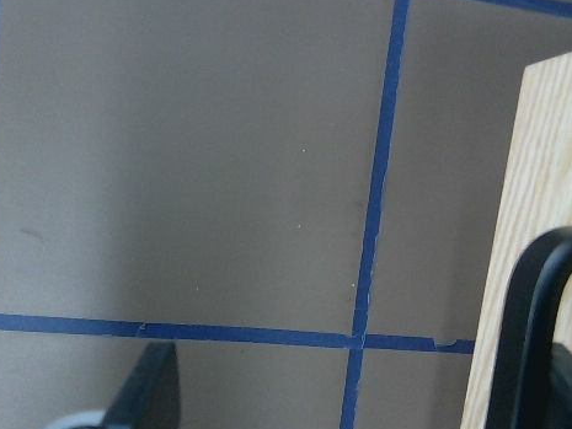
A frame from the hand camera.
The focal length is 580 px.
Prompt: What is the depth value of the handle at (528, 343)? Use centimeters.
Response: The handle at (528, 343) sits about 12.8 centimeters away.

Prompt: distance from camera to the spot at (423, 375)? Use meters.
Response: It's 0.385 meters away.

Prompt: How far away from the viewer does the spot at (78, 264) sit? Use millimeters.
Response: Looks like 349 millimeters.

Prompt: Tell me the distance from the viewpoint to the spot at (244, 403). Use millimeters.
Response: Depth: 371 millimeters.

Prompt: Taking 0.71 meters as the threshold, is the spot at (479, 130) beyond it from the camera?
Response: no

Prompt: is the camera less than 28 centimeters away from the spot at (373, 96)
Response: no

